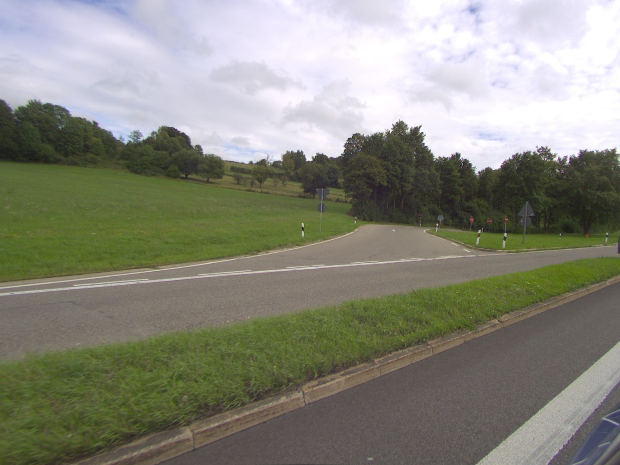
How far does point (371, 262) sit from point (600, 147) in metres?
75.8

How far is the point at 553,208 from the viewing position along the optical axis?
234ft

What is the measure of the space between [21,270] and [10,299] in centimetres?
337

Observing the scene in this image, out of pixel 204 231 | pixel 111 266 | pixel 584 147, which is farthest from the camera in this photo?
pixel 584 147

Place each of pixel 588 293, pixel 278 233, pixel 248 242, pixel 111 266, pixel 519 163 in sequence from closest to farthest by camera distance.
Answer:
pixel 588 293 → pixel 111 266 → pixel 248 242 → pixel 278 233 → pixel 519 163

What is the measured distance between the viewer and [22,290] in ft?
25.7

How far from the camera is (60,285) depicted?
27.8 ft

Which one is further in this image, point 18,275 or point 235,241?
point 235,241

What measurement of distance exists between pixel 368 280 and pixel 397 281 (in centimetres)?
73

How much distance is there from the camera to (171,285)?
8.62m

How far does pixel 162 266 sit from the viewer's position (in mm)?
11929

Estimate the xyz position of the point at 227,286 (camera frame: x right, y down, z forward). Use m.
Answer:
(-1.88, 1.19, 8.78)

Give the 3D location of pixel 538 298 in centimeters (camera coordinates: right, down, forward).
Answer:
(429, 119, 728)

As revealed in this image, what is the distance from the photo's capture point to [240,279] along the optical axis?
32.0 feet

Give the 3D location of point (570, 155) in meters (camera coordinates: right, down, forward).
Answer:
(50.14, -14.25, 74.44)

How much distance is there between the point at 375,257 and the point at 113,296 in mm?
10943

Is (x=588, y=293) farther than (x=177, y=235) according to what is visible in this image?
No

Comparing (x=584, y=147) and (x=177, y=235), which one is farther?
(x=584, y=147)

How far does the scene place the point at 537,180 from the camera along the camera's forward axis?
65793mm

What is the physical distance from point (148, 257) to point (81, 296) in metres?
5.67

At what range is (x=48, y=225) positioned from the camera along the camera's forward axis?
18685 mm

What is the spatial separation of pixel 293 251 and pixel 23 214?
15.5 m

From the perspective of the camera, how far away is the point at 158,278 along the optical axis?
31.9ft
